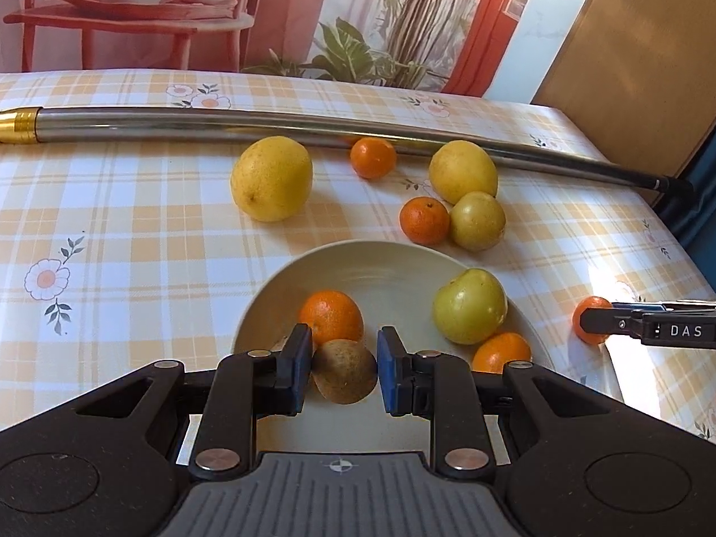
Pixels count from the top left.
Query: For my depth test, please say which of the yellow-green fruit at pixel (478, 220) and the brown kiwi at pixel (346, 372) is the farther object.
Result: yellow-green fruit
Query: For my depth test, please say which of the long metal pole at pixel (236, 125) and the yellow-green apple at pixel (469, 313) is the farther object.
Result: long metal pole
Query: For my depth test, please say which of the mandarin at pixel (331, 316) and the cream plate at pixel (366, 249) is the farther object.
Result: cream plate
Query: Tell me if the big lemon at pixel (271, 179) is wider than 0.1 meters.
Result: no
